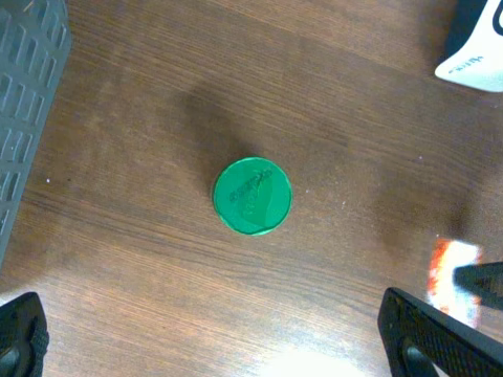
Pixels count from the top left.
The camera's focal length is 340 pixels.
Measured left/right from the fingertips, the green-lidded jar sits 3.1 cm right.
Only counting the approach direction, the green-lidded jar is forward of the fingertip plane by 18.5 cm.
